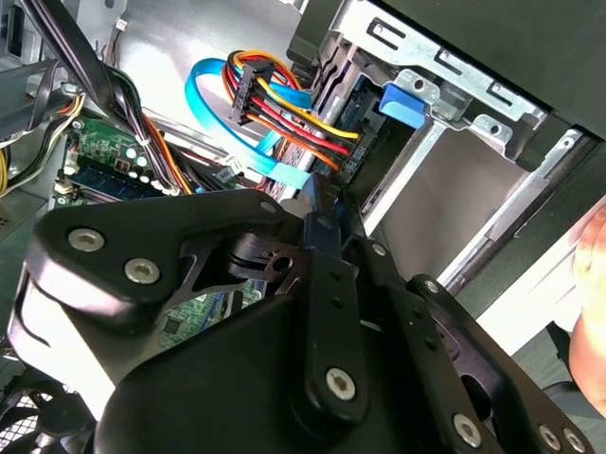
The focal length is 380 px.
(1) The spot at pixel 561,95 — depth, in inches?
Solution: about 4.8in
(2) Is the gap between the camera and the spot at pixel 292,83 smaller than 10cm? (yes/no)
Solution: no
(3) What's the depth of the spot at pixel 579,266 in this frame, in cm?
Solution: about 36.1cm
